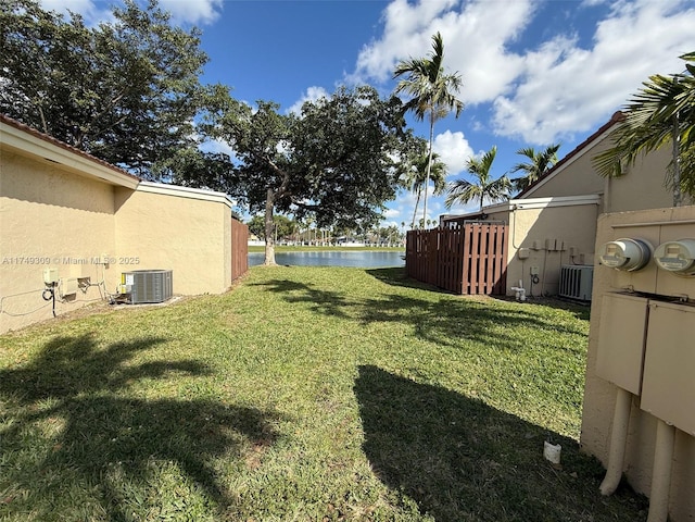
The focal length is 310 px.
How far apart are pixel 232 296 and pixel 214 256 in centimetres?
114

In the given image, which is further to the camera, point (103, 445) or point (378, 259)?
point (378, 259)

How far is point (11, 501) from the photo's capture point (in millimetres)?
1688

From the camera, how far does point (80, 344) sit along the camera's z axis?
414 centimetres

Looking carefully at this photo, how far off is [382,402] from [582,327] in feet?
14.2

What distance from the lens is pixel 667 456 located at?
1418mm

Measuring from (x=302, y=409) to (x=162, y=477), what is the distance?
109 cm

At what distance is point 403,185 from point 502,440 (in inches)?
649

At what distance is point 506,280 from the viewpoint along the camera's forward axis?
8086 millimetres

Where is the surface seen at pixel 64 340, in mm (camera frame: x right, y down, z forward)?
(-3900, 1100, 4246)

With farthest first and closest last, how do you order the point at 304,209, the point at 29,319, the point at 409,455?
the point at 304,209, the point at 29,319, the point at 409,455

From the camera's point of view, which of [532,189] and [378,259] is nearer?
[532,189]

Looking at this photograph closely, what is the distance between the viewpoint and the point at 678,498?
1490 millimetres

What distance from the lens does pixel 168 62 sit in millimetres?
14023

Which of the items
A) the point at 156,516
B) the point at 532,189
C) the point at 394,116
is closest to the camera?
the point at 156,516

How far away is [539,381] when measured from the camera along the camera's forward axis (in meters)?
3.27

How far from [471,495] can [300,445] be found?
1.15 metres

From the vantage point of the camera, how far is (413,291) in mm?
8547

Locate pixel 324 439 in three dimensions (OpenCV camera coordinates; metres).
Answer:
(-0.17, 1.32, 2.28)

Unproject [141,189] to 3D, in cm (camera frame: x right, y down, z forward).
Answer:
(-488, -169, 730)

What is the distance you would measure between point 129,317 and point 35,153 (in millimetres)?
2909

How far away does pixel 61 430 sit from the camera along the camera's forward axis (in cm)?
231

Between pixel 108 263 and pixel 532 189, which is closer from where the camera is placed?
pixel 108 263
